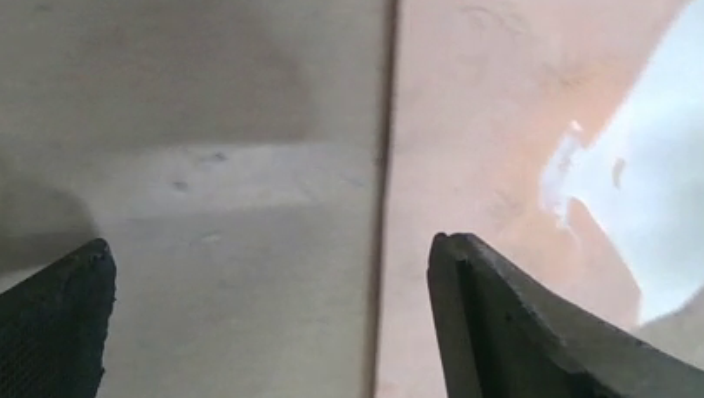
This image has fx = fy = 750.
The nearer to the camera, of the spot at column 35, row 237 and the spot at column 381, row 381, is the spot at column 35, row 237.
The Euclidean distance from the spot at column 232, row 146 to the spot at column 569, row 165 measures 10.2 cm.
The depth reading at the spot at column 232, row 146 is 15.8 cm.
